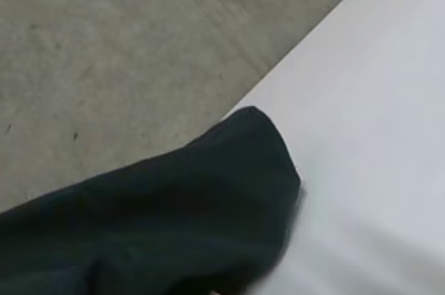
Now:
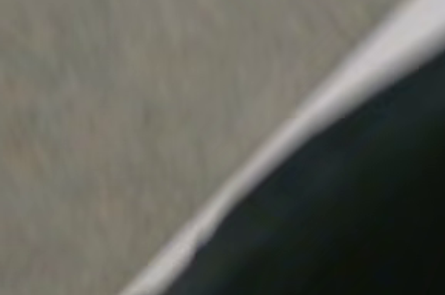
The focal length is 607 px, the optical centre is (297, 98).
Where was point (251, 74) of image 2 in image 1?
[168, 98]
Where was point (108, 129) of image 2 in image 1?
[41, 147]
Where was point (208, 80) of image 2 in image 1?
[129, 104]
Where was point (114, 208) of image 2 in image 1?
hidden
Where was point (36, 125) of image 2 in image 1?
out of view
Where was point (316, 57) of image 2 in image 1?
[225, 83]
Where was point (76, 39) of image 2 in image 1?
[12, 70]
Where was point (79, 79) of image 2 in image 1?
[15, 104]
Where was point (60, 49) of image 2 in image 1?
out of view
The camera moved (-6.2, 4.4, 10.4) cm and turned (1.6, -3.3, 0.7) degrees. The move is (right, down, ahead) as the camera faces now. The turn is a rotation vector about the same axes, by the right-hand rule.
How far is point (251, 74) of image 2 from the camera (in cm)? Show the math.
In image 1: (168, 98)
Lens distortion: small
With the camera's turn undone = (168, 98) rotated by (-1.6, 3.3, -0.7) degrees = (204, 116)
Disparity in x = 204 - 251 = -47 px
Pixels from centre = 204 - 297 = -93 px
Depth = (focal length × move right - pixels from centre × move ahead) / disparity = (607 × (-6.2) - (-93) × 10.4) / (-47) = (-3763.4 - (-967.2)) / (-47) = -2796.2 / (-47) = 59.5 cm
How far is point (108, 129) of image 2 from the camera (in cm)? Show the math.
In image 1: (41, 147)
Lens distortion: small
With the camera's turn undone = (41, 147) rotated by (-1.6, 3.3, -0.7) degrees = (81, 166)
Disparity in y = 166 - 129 = 37 px
Pixels from centre = 166 - 98 = 68 px
Depth = (focal length × move down - pixels from centre × move ahead) / disparity = (607 × 4.4 - 68 × 10.4) / 37 = (2670.8 - 707.2) / 37 = 1963.6 / 37 = 53.1 cm
